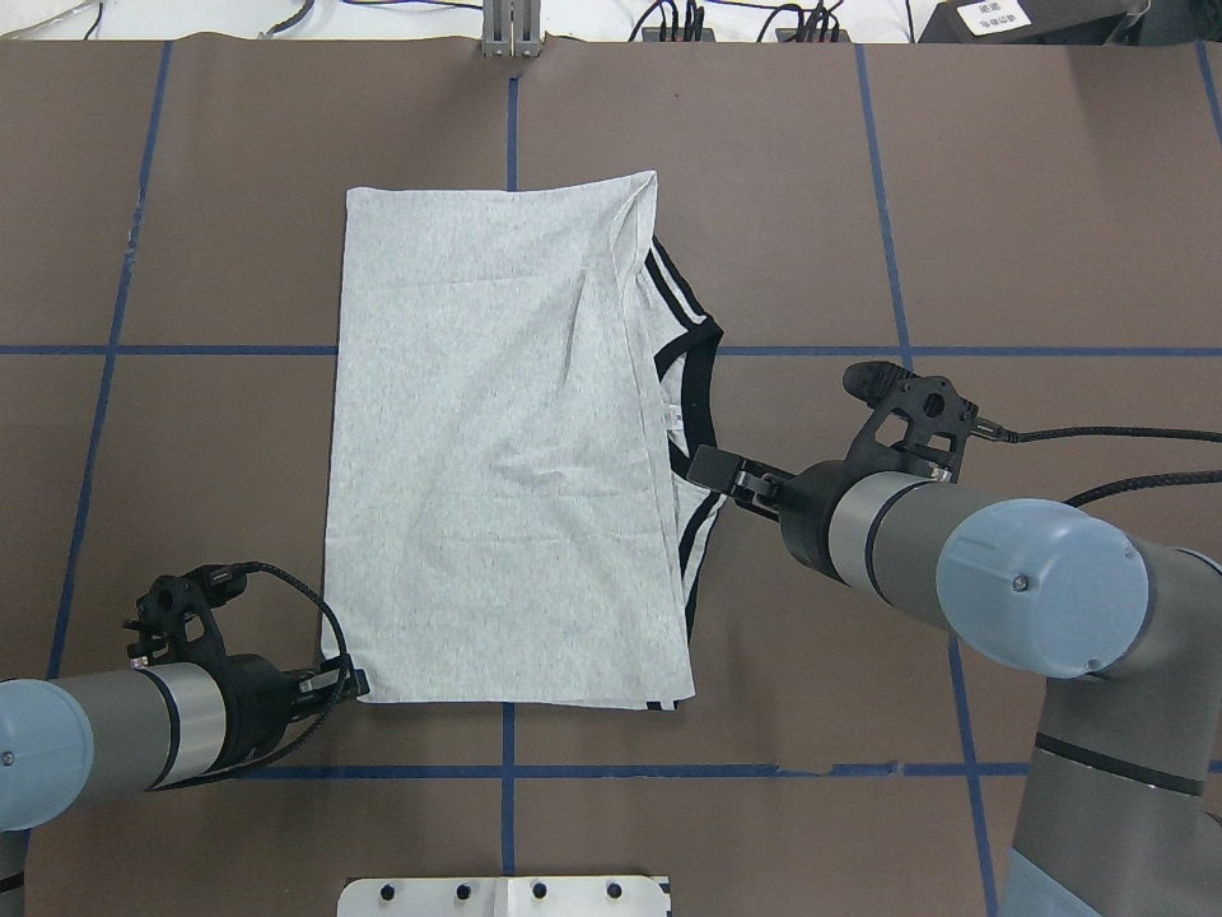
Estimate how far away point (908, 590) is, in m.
0.458
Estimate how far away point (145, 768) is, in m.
0.525
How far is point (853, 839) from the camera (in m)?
0.739
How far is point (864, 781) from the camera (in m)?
0.759
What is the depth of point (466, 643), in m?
0.783
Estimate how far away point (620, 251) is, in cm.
90.1
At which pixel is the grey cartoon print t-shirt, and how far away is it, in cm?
(516, 522), 82.7 cm
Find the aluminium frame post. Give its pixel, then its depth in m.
(509, 28), 0.992 m
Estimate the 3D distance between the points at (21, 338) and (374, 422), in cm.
37.5
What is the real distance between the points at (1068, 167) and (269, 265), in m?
0.877
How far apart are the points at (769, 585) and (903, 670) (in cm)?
13.5
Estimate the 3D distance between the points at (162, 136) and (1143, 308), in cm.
106.7
